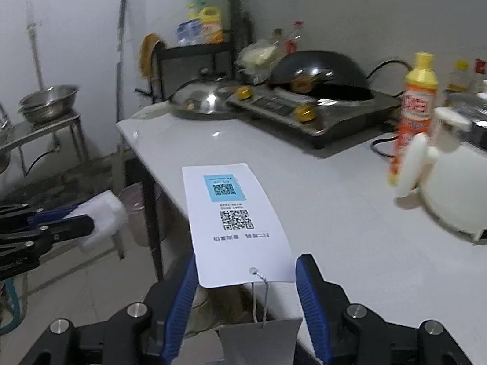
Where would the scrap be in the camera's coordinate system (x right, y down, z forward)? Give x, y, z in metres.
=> (-0.131, 0.027, 0.225)
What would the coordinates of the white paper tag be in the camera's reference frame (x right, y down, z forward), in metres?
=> (-0.004, 0.019, 0.140)
